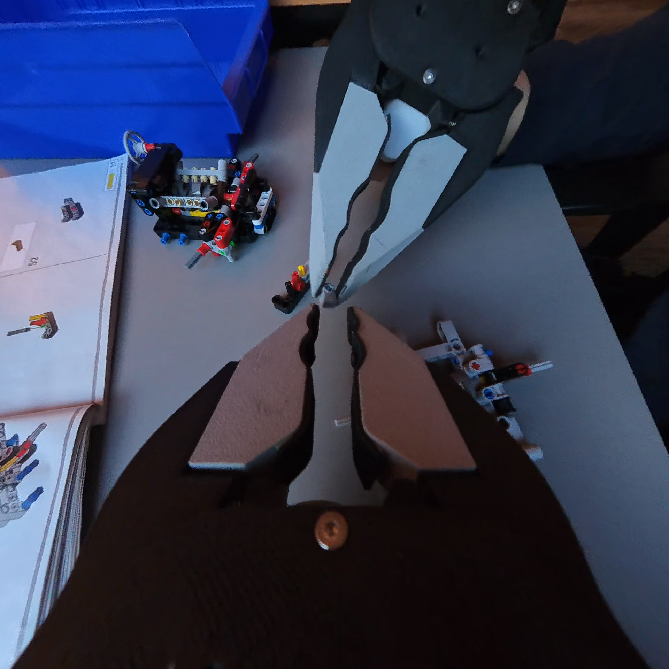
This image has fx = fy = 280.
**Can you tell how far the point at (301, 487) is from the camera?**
15.9cm

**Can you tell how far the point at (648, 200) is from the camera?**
26.7cm

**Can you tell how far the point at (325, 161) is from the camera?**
13.8cm

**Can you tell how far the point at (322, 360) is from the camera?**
19.0cm

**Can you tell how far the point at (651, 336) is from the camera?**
21.7cm

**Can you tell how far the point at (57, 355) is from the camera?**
19.4cm

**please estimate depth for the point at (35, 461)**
15.6cm

